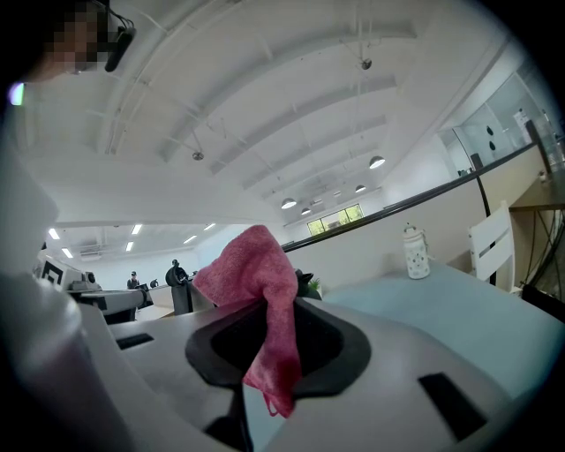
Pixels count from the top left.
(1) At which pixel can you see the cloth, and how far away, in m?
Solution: (x=279, y=305), 0.09 meters
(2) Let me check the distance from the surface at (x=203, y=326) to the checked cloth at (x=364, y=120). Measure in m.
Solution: I can't spot any checked cloth.
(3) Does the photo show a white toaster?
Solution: no
